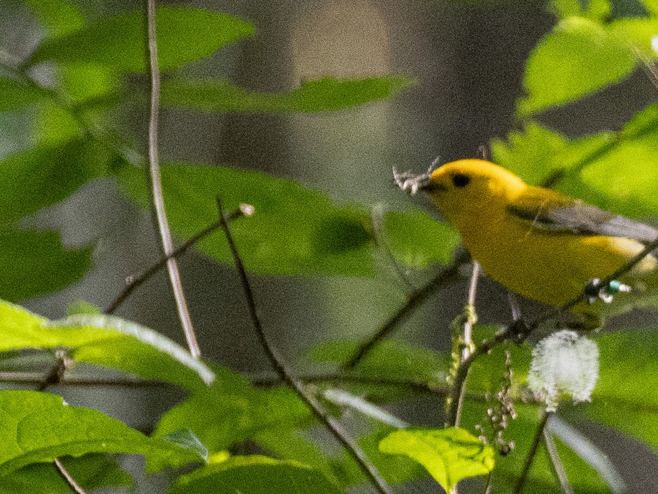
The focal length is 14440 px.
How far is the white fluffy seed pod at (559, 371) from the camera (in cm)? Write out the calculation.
Edge pixels: (555, 331), (555, 411)
True size: about 2.7 cm
Size in pixels = 411 - 331 = 80 px
Depth = focal length * true size / size in pixels = 14440 * 2.7 / 80 = 487.4 cm
